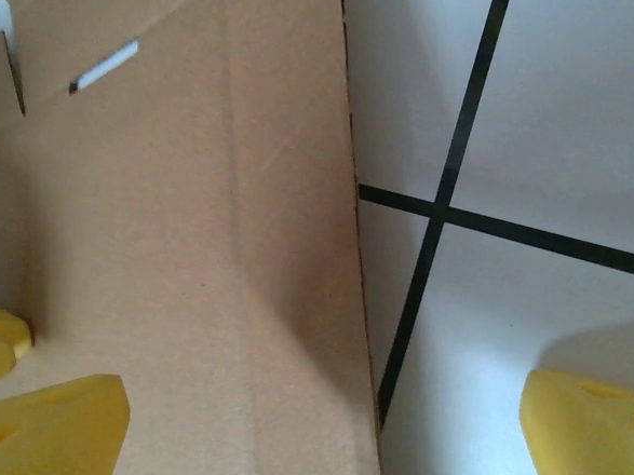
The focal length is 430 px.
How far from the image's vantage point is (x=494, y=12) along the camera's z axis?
10.0 centimetres

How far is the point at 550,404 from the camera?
0.273 feet

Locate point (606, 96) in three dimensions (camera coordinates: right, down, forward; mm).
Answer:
(60, -29, 87)

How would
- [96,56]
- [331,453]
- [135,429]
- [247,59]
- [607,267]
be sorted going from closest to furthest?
1. [607,267]
2. [331,453]
3. [247,59]
4. [135,429]
5. [96,56]

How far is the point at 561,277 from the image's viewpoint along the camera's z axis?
0.300ft

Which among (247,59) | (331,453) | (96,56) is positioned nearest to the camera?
(331,453)

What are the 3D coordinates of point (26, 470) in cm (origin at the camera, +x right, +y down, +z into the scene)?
(-4.4, 3.5, 6.4)

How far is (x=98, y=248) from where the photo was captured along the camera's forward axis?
19.1 cm

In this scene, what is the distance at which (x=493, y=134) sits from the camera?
10.0cm

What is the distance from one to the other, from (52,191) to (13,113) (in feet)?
0.222

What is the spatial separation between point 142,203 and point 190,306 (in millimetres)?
50

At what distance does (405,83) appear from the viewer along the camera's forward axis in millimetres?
112

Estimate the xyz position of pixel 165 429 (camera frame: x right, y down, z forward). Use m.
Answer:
(-0.058, 0.074, 0.162)

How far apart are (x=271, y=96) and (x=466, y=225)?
73 mm

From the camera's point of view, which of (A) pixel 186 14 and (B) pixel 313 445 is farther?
(A) pixel 186 14

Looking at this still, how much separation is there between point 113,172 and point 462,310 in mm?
156

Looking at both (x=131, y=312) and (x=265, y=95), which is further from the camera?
(x=131, y=312)

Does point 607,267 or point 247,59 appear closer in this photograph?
point 607,267

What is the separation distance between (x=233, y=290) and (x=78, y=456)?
0.236 ft

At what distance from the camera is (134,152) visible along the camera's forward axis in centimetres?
17.7

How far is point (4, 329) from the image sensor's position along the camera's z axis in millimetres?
211

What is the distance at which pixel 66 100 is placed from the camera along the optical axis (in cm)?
20.9

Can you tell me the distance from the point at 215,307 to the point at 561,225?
4.26 inches
